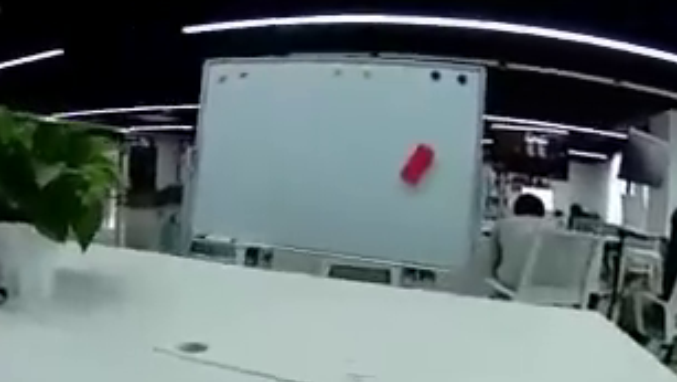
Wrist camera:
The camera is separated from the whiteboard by 56.8in.
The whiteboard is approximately 24.3in in width.
